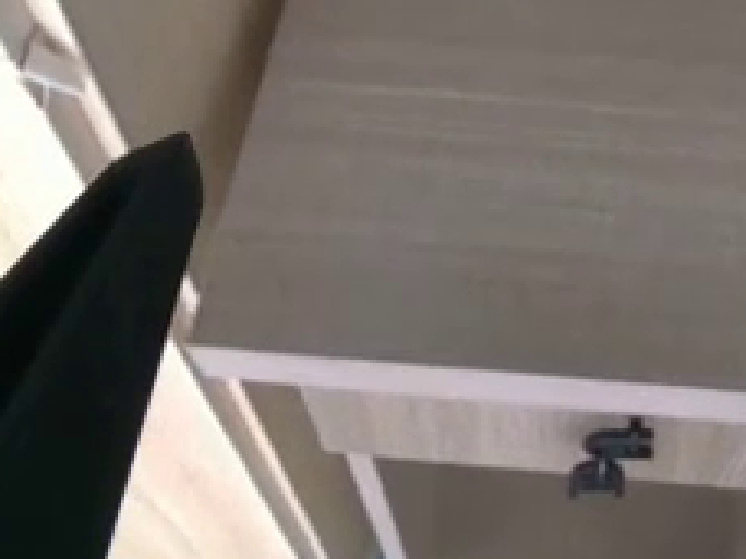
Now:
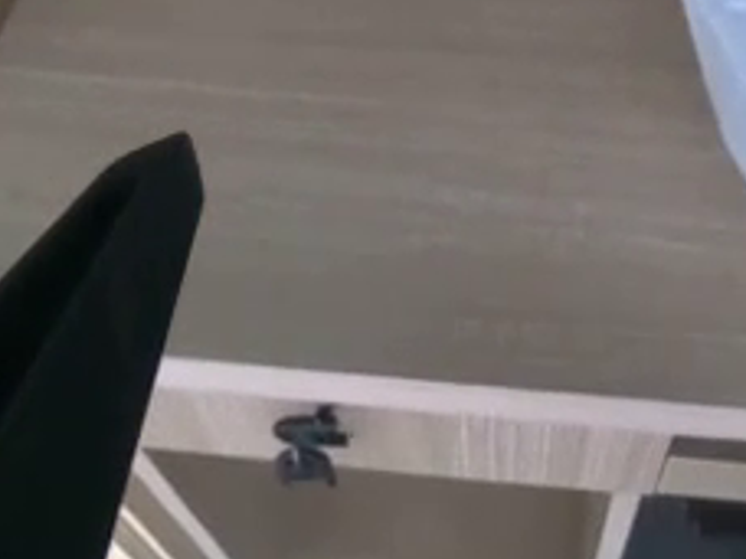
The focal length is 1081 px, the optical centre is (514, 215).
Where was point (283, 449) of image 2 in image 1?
[582, 461]
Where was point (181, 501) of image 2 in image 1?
[387, 510]
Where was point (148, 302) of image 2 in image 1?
on the gripper
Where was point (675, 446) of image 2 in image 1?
out of view
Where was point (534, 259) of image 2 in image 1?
out of view
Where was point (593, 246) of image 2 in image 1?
out of view
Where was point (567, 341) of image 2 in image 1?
out of view
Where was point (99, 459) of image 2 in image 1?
on the gripper
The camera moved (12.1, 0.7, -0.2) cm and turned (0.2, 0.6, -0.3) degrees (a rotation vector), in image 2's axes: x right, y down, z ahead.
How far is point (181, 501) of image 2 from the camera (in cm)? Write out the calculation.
Same point in image 1: (387, 510)
Lens distortion: small
Corrected for the turn = (387, 510) rotated by (-0.2, -0.6, 0.3) degrees = (374, 514)
Parallax in x = 374 - 181 = 193 px
Pixels from centre = 374 - 514 = -140 px
Depth = (focal length * move right - pixels from centre * move ahead) / parallax = (1081 * 12.1 - (-140) * (-0.2)) / 193 = (13080.1 - 28) / 193 = 13052.1 / 193 = 67.6 cm
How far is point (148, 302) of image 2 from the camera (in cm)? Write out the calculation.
Same point in image 1: it moves with the camera, so can't triangulate
Depth ~ 11.7 cm
